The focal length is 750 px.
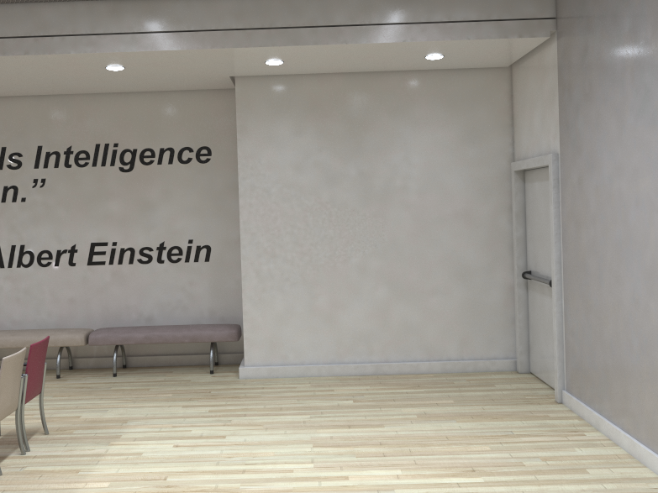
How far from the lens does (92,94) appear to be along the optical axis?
9316mm

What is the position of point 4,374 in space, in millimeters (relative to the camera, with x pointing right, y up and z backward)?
(-2483, -985, -5633)

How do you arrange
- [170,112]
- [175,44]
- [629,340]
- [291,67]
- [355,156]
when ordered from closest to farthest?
[629,340], [175,44], [291,67], [355,156], [170,112]

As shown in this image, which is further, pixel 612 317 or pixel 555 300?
pixel 555 300

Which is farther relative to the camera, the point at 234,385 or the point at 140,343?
the point at 140,343

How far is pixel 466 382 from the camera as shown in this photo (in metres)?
8.25

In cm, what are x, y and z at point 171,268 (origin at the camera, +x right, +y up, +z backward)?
(-202, -28, -947)

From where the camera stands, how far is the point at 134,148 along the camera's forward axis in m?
9.37

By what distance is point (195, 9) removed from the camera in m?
6.97

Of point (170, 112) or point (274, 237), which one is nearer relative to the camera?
point (274, 237)

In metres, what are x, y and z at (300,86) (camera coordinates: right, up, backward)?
(-0.33, 1.85, -8.56)

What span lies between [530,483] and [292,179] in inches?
177

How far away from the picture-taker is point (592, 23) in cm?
624

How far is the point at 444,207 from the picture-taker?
8692mm

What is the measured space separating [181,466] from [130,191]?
4.59 m

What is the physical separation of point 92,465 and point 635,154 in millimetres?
4746

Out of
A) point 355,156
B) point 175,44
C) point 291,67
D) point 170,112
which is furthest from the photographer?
point 170,112

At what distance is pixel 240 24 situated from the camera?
23.0 ft

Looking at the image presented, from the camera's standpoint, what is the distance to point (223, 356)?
9483 millimetres

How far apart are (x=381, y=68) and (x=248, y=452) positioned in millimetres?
4501

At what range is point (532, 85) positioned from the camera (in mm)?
7900

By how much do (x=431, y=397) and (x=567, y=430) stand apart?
1.53 metres

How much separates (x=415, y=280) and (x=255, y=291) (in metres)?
1.86
